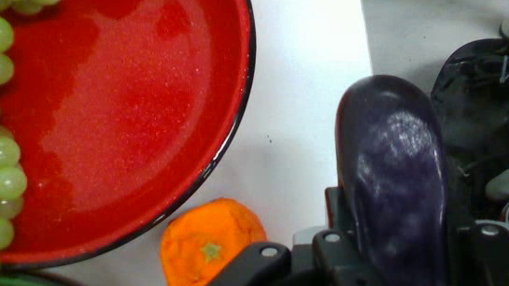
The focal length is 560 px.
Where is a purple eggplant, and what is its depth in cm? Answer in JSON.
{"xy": [388, 139], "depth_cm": 17.2}
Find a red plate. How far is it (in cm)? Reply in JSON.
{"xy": [123, 102], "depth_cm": 33.9}
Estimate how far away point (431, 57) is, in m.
0.91
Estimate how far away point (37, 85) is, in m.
0.34
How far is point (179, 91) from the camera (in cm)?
34.1
